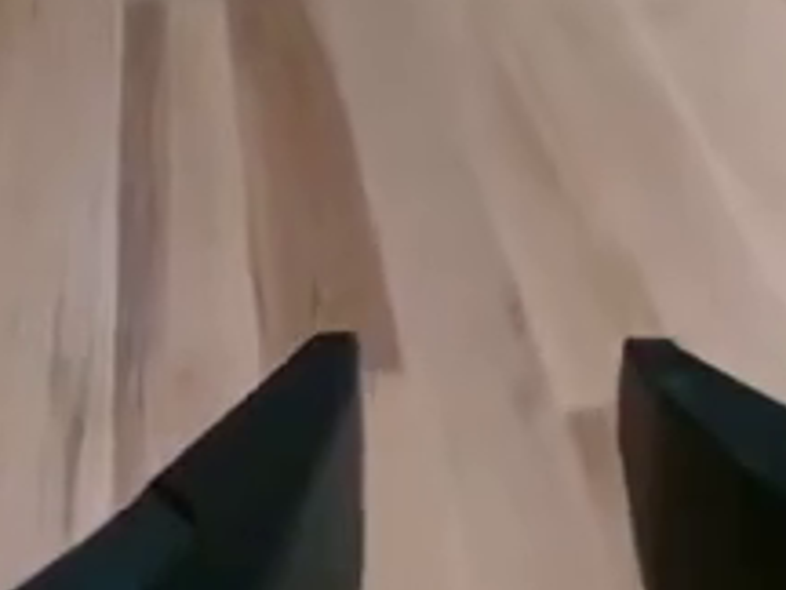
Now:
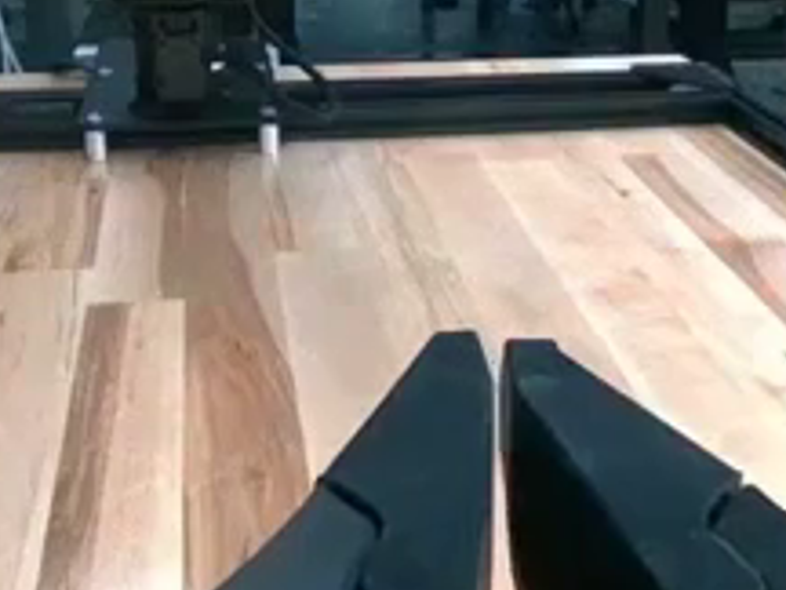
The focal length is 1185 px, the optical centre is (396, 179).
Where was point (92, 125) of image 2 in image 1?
out of view
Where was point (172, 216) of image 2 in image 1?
out of view
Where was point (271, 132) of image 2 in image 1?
out of view
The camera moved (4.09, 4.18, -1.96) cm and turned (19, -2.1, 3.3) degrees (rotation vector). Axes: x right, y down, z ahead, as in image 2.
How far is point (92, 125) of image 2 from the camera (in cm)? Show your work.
Match in image 1: out of view, so can't triangulate
Estimated depth ≈ 72.2 cm
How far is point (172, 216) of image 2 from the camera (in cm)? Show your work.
Match in image 1: out of view, so can't triangulate
Estimated depth ≈ 63.6 cm
